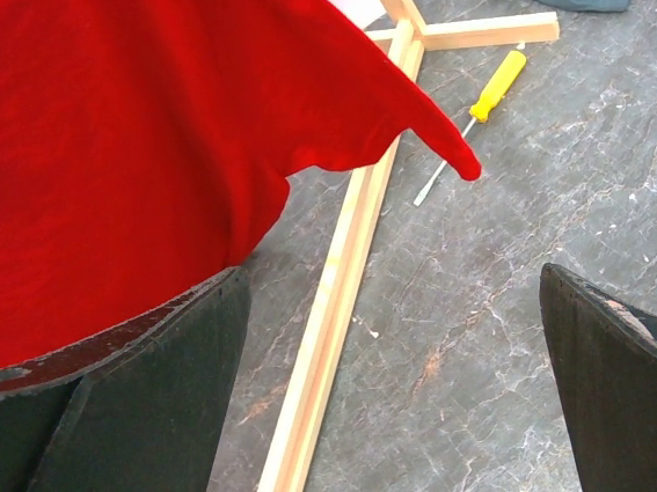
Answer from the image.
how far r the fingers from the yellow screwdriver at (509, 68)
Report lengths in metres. 0.332
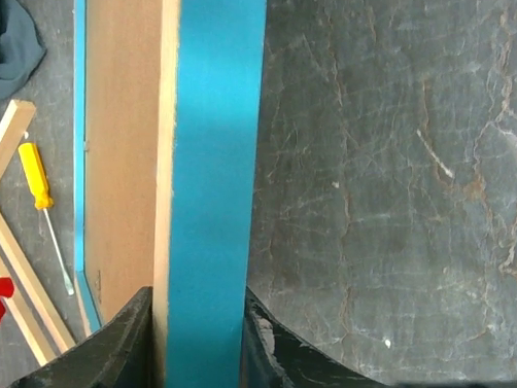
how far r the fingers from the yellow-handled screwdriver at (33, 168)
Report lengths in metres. 0.353
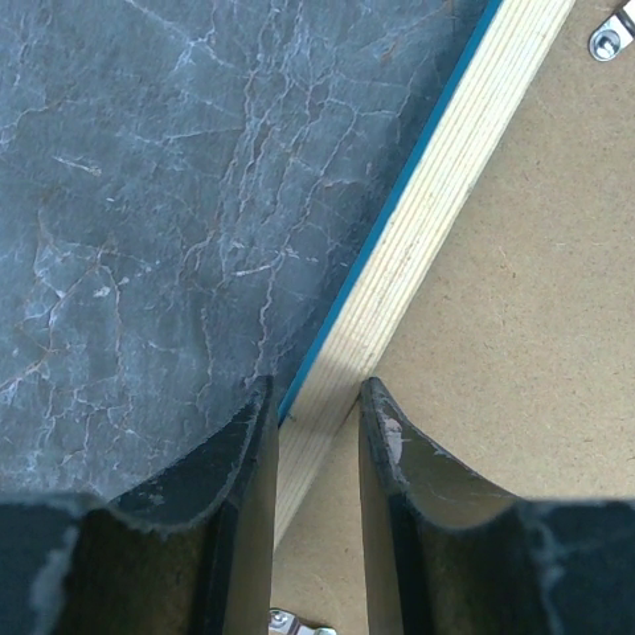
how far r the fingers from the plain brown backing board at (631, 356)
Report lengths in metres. 0.084
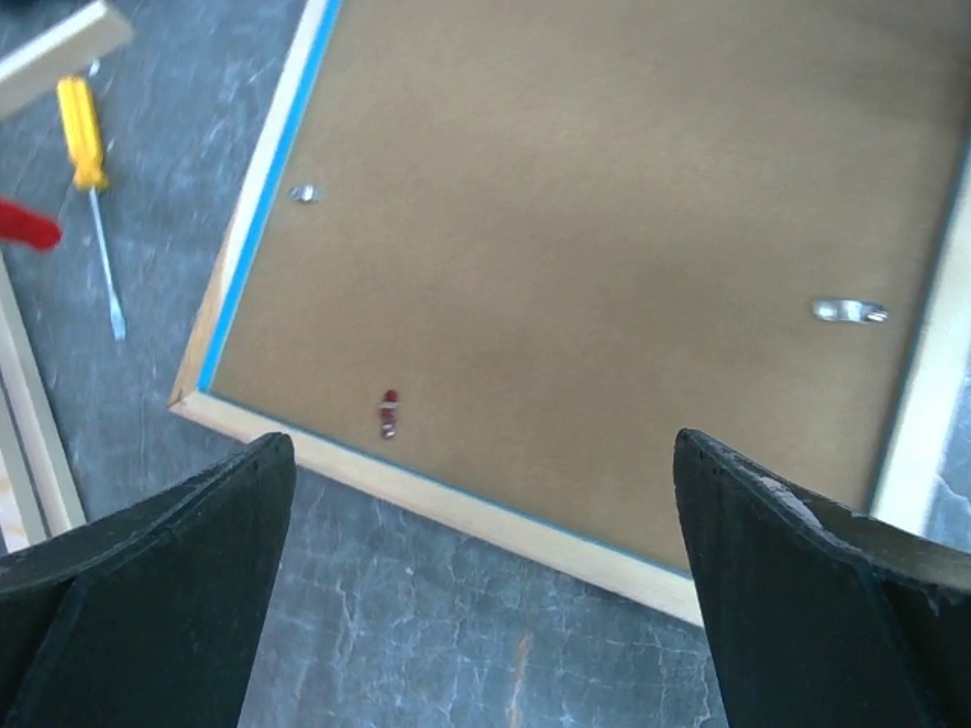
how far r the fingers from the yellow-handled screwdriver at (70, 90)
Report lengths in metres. 0.386
